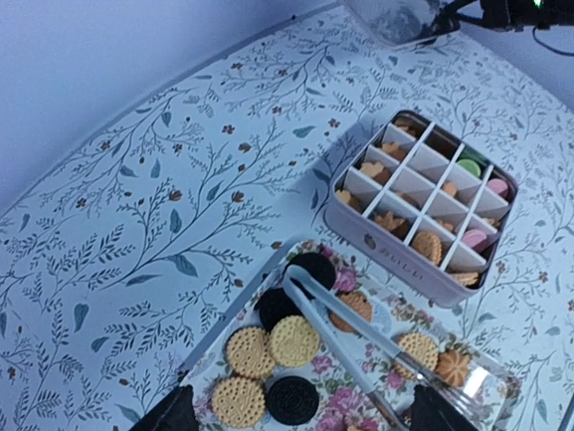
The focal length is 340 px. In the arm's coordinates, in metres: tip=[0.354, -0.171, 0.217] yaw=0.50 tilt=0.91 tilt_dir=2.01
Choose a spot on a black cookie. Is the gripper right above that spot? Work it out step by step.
Black cookie: at (292, 397)
Where the gripper would land: (288, 396)
Gap right in the image ≈ 0.004 m
Gap up in the image ≈ -0.001 m
Image right, in the arm's axes = (cos(yaw), sin(yaw)) = (cos(0.50), sin(0.50)) = (0.878, 0.479)
Image up, in the arm's axes = (-sin(yaw), cos(yaw)) = (-0.479, 0.878)
Move = gap right × image right + gap up × image up = 0.004 × (0.878, 0.479) + (-0.001) × (-0.479, 0.878) = (0.004, 0.001) m
Goal = tip + move = (0.354, -0.171) + (0.004, 0.001) = (0.358, -0.170) m
Length of the move = √(0.004² + 0.001²) = 0.004 m
Lined up (within 0.02 m)? 0.004 < 0.02, so yes
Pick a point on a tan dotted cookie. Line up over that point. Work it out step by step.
Tan dotted cookie: at (238, 400)
Where the gripper would land: (288, 396)
Gap right in the image ≈ -0.044 m
Gap up in the image ≈ -0.006 m
Image right, in the arm's axes = (cos(yaw), sin(yaw)) = (cos(0.50), sin(0.50)) = (0.878, 0.479)
Image up, in the arm's axes = (-sin(yaw), cos(yaw)) = (-0.479, 0.878)
Move = gap right × image right + gap up × image up = -0.044 × (0.878, 0.479) + (-0.006) × (-0.479, 0.878) = (-0.036, -0.026) m
Goal = tip + move = (0.354, -0.171) + (-0.036, -0.026) = (0.318, -0.197) m
Length of the move = √((-0.036)² + (-0.026)²) = 0.044 m
Lined up before the move (within 0.02 m)? 0.044 ≥ 0.02, so no
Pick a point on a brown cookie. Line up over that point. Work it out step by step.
Brown cookie: at (355, 301)
Where the gripper would land: (288, 396)
Gap right in the image ≈ 0.066 m
Gap up in the image ≈ 0.091 m
Image right, in the arm's axes = (cos(yaw), sin(yaw)) = (cos(0.50), sin(0.50)) = (0.878, 0.479)
Image up, in the arm's axes = (-sin(yaw), cos(yaw)) = (-0.479, 0.878)
Move = gap right × image right + gap up × image up = 0.066 × (0.878, 0.479) + 0.091 × (-0.479, 0.878) = (0.014, 0.112) m
Goal = tip + move = (0.354, -0.171) + (0.014, 0.112) = (0.368, -0.059) m
Length of the move = √(0.014² + 0.112²) = 0.113 m
Lined up before the move (within 0.02 m)? 0.113 ≥ 0.02, so no
